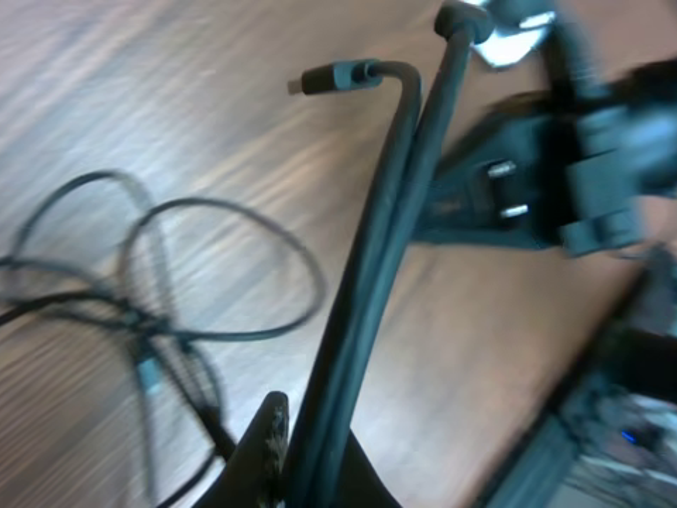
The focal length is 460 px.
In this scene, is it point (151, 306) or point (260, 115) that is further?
point (260, 115)

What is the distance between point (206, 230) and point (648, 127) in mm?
252

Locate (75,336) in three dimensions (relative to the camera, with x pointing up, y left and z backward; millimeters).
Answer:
(-51, 163, -273)

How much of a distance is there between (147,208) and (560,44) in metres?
0.25

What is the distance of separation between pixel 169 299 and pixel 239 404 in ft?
0.29

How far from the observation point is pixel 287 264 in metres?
0.34

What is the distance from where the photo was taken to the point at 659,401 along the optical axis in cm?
42.3

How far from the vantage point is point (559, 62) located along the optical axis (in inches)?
8.33

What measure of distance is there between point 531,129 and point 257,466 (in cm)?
19.6

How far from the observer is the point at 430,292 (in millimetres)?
401

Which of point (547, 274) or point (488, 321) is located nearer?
point (488, 321)

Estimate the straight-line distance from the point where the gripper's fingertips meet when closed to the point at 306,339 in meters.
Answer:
0.25

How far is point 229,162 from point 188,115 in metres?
0.04

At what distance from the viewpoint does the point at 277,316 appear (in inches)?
13.19

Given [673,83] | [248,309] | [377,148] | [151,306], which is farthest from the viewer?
[377,148]

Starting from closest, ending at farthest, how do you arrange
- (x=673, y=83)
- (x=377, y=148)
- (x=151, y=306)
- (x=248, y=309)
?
1. (x=673, y=83)
2. (x=151, y=306)
3. (x=248, y=309)
4. (x=377, y=148)

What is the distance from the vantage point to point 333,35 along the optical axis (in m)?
0.36

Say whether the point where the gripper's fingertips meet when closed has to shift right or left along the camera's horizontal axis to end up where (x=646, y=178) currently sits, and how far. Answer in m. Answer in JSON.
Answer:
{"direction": "right", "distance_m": 0.150}

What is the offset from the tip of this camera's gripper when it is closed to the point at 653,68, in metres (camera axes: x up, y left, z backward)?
(0.119, -0.152, -0.125)

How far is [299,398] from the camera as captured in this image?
1.125ft

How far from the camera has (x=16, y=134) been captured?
0.848ft

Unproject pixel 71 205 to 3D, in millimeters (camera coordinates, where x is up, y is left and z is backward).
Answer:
(30, 166, -272)

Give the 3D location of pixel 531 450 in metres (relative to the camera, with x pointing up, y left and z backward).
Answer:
(-0.182, -0.177, -0.433)

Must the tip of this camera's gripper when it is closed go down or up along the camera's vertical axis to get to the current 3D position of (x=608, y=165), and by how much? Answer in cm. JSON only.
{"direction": "up", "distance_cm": 7.0}

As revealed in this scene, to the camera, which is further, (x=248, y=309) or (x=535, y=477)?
(x=535, y=477)

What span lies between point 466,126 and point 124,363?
34.1 cm

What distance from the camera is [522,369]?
0.45 meters
